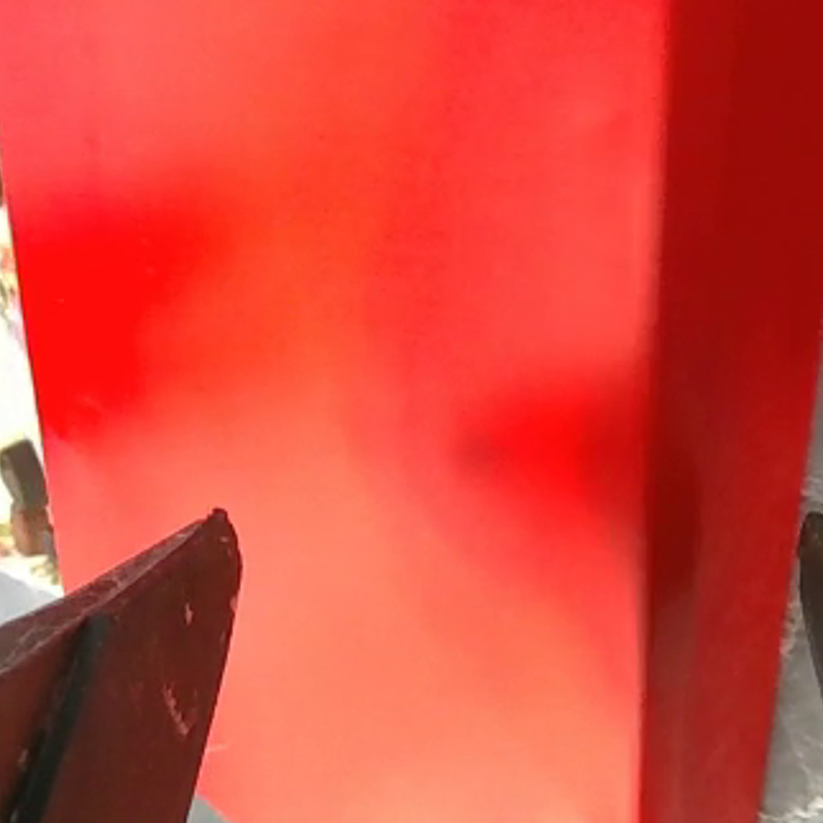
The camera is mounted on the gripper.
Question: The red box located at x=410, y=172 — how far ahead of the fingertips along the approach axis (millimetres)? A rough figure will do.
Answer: Approximately 41 mm.

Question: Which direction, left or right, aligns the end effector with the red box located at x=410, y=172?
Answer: Left.

